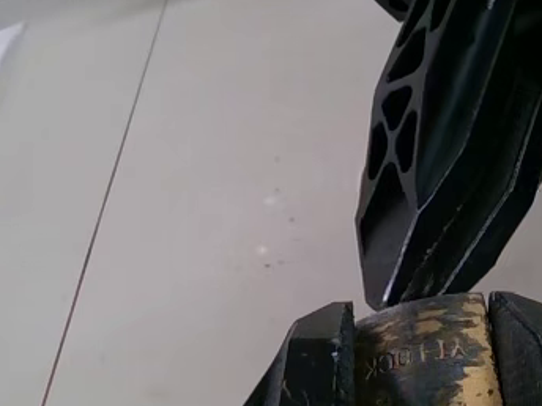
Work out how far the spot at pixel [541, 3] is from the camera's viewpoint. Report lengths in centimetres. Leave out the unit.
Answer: 11.5
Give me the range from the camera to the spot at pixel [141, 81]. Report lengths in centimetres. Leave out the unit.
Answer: 48.1
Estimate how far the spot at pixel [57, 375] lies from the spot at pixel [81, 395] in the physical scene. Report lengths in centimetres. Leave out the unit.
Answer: 2.1
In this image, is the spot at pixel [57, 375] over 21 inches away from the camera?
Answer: nope
